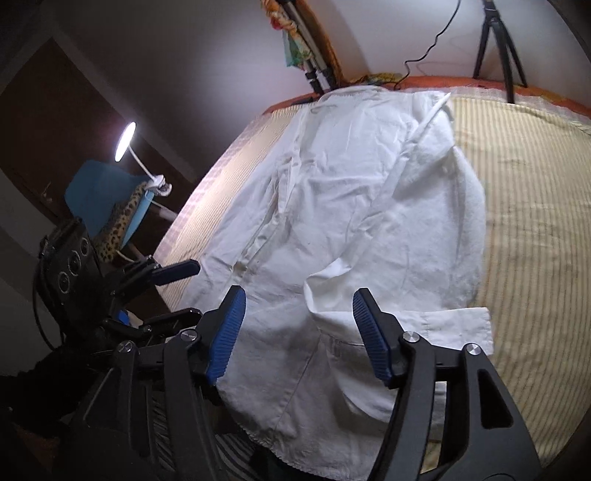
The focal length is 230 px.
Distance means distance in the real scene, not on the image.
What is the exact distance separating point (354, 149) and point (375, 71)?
0.972 ft

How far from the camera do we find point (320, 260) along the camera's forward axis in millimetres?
237

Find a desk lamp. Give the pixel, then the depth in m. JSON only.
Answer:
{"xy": [125, 141], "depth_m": 0.386}

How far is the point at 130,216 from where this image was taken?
0.66 meters

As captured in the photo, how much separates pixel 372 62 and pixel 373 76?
0.04m

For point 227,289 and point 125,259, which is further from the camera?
point 125,259

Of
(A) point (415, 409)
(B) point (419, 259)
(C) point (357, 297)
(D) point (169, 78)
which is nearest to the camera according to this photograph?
(A) point (415, 409)

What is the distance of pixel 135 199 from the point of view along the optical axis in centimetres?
68.7

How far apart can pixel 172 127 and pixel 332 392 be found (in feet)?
4.99

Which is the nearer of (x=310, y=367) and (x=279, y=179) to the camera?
(x=310, y=367)

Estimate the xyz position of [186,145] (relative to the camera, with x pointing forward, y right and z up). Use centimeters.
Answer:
(130.7, -73.3, 63.0)

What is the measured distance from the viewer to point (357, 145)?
1.018 ft

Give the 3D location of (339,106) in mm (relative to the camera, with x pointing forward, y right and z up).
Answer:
(398, 90, 270)

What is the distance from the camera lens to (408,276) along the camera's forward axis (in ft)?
0.59

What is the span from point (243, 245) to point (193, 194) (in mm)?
368

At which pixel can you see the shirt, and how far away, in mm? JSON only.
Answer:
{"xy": [332, 206], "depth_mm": 271}

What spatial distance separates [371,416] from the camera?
0.13 meters

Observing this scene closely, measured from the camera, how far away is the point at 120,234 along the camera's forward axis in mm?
612

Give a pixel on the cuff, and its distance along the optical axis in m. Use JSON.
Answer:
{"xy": [459, 326], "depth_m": 0.132}
